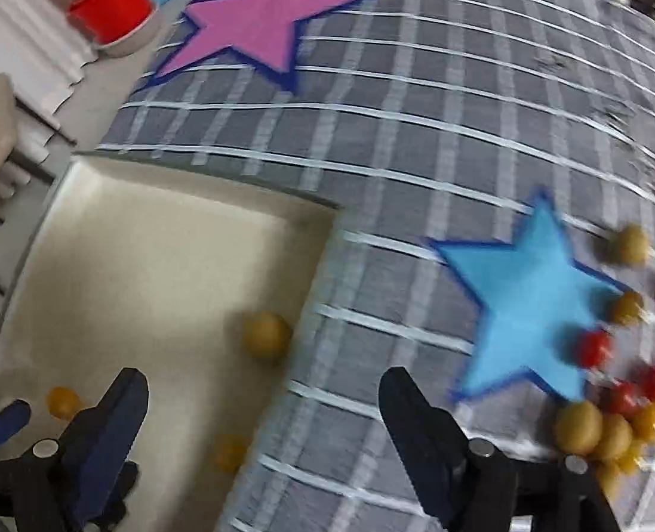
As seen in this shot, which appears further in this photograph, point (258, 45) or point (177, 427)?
point (258, 45)

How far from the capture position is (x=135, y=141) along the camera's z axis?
25.1 cm

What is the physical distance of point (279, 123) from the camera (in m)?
0.232

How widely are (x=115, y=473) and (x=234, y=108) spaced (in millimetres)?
243

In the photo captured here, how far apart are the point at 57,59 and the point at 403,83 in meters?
1.565

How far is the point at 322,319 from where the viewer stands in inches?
7.45

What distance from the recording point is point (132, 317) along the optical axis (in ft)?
0.660

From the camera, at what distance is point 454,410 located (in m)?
0.166

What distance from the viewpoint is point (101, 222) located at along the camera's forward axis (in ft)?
0.750

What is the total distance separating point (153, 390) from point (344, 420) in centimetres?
10.9

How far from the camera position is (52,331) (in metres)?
0.205

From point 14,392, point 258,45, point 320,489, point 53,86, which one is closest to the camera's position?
point 320,489

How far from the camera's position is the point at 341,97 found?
0.233m

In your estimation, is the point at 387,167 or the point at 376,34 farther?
the point at 376,34

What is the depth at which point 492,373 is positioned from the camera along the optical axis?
17.0 centimetres

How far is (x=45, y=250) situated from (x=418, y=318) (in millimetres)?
257

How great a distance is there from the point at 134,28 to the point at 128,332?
1459 millimetres

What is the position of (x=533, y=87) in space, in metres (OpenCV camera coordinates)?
(0.159, -0.131, 0.219)

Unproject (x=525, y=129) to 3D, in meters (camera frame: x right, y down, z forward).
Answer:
(0.136, -0.090, 0.209)

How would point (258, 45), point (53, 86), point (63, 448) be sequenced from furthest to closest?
1. point (53, 86)
2. point (258, 45)
3. point (63, 448)

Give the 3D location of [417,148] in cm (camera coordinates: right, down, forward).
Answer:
(5.7, -7.2, 21.4)

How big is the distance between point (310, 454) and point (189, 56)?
325 millimetres

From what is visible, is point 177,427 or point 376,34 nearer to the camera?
point 177,427
